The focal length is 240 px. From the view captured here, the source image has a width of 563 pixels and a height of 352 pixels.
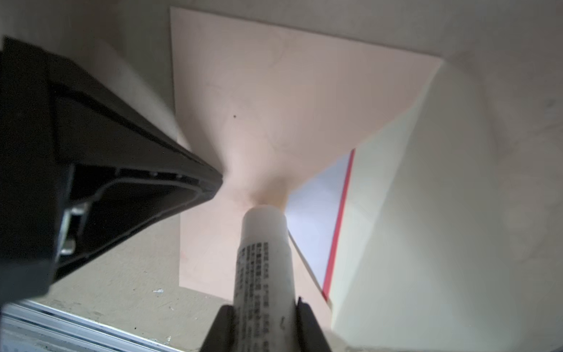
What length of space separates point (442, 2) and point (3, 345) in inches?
17.92

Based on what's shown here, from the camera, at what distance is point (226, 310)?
8.6 centimetres

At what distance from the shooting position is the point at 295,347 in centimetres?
7.6

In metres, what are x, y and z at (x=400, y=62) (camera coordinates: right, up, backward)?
(0.048, 0.044, -0.106)

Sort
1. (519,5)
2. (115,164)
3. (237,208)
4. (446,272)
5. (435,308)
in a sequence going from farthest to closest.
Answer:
(435,308), (446,272), (237,208), (519,5), (115,164)

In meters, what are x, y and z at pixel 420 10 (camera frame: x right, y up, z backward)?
(0.052, 0.058, -0.097)

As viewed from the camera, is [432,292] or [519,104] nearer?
[519,104]

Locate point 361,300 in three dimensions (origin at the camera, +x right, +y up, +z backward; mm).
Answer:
(60, -89, -189)

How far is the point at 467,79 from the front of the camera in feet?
0.36

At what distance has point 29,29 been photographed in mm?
98

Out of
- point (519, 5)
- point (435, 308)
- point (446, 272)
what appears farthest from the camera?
point (435, 308)

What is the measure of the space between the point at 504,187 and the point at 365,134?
82mm

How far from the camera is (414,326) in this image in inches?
8.07

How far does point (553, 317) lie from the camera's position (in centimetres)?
19.4

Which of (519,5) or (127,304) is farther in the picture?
(127,304)

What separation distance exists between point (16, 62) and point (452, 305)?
0.27 meters

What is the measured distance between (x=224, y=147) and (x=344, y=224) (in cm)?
8.4

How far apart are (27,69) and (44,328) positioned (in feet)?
0.95

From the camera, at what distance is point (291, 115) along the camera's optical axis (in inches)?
4.57

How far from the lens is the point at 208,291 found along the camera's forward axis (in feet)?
0.61

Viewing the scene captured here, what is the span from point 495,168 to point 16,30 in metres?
0.23

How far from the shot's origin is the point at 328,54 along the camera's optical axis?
0.340 feet

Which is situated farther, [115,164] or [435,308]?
[435,308]
